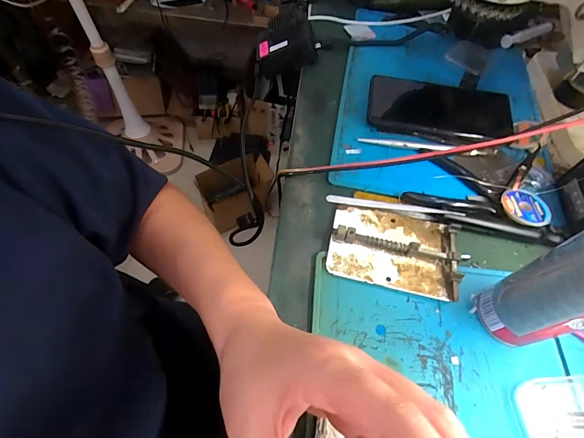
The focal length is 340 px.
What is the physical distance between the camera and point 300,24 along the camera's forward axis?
17.36 inches

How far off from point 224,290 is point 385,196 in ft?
0.648

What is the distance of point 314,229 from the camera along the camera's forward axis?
13.05 inches

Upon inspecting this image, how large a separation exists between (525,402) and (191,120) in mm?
1371

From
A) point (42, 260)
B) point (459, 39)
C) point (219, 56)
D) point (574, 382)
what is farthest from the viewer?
point (219, 56)

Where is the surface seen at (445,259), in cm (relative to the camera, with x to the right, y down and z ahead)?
(14.0, 3.7, 31.0)

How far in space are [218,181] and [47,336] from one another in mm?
927

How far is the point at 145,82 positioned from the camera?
131.1cm

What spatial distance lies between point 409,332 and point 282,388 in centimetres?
16.2

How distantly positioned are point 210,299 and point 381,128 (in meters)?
0.276

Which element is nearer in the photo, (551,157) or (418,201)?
(418,201)

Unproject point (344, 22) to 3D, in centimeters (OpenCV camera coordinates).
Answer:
(7.3, -27.4, 47.3)

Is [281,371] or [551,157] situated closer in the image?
[281,371]

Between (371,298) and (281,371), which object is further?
(371,298)

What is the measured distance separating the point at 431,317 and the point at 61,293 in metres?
0.275

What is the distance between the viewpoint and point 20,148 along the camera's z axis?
0.184 m

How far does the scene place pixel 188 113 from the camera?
1.366m

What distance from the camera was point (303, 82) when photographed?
17.61 inches

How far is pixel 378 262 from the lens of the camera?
12.20 inches

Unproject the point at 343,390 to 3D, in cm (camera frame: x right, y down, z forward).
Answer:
(2.2, 7.3, 14.3)

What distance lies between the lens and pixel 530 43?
1.674 ft

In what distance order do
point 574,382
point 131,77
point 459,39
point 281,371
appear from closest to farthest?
point 281,371
point 574,382
point 459,39
point 131,77

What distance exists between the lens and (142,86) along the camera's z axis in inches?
51.38
